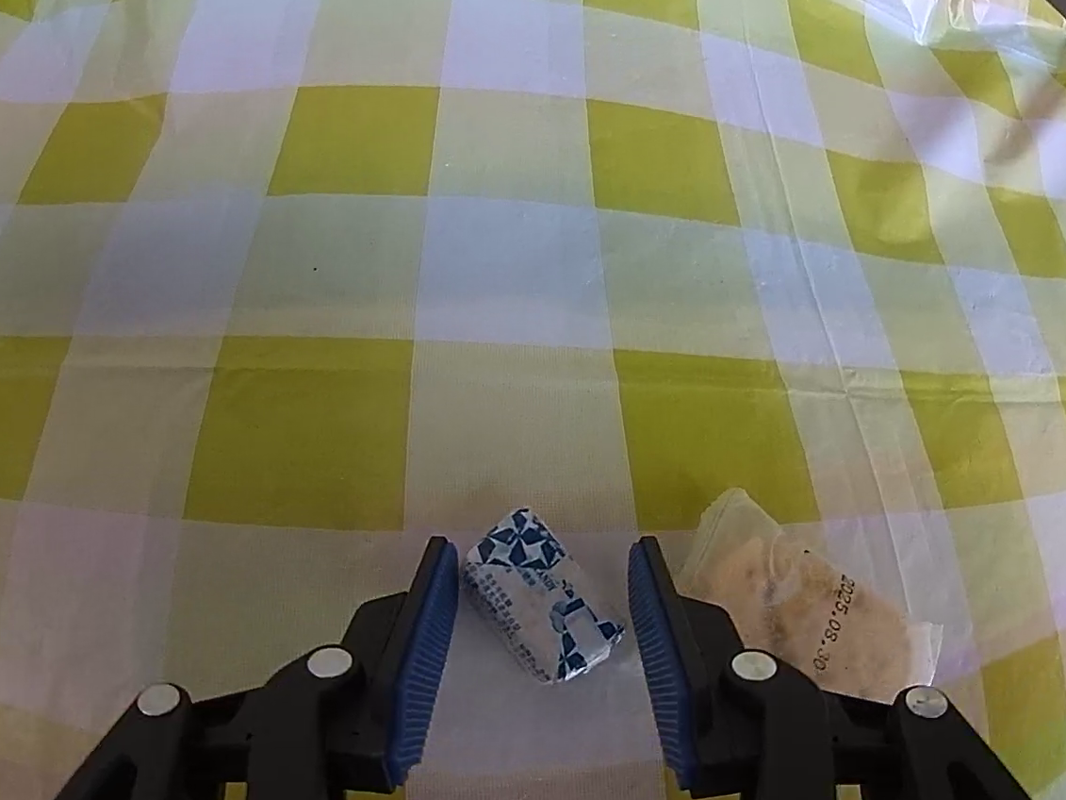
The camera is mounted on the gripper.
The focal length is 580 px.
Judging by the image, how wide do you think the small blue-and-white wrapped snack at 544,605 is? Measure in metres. approximately 0.02 metres
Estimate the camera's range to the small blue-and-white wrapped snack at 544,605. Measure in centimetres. approximately 11 centimetres
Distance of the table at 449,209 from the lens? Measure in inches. approximately 7 inches
